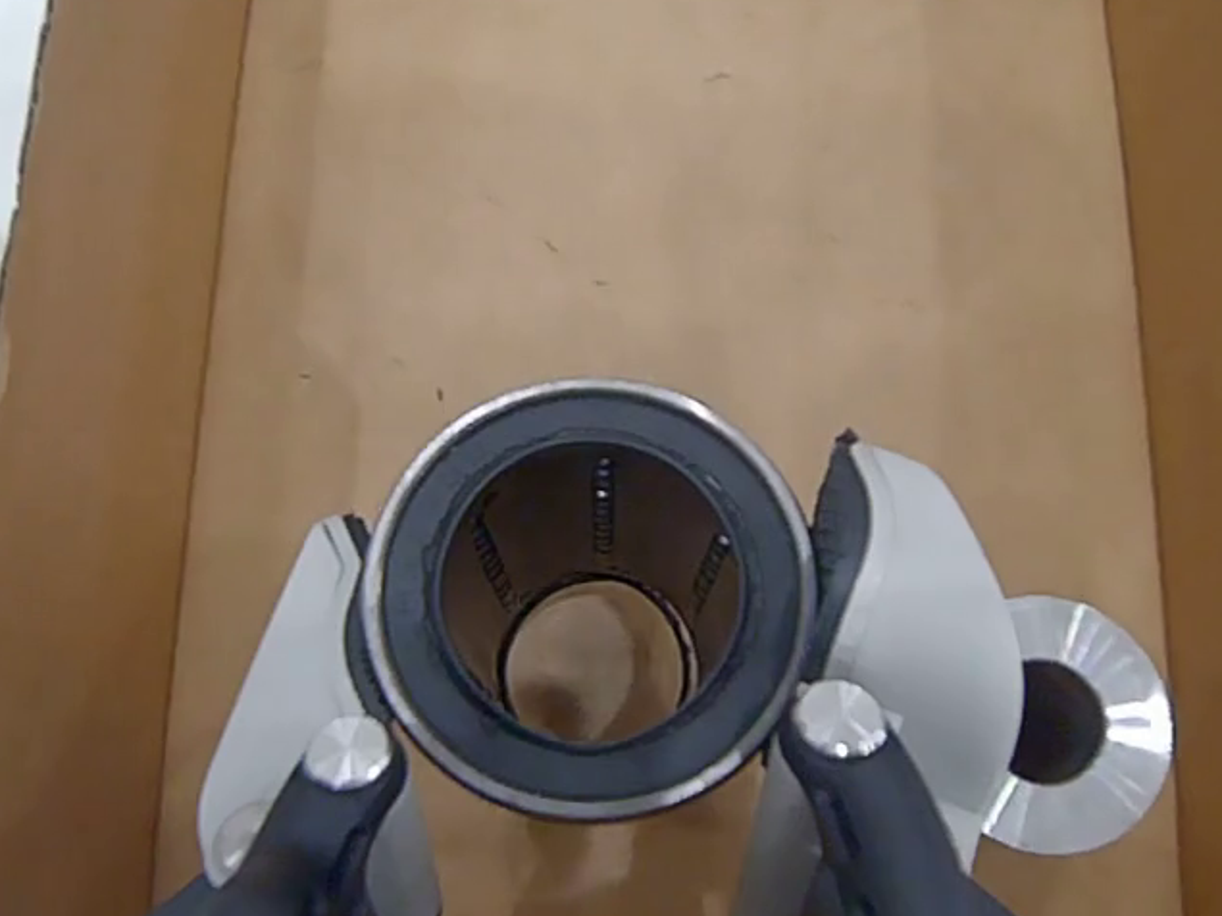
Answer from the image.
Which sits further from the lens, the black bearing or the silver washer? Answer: The silver washer
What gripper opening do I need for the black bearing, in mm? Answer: 51 millimetres
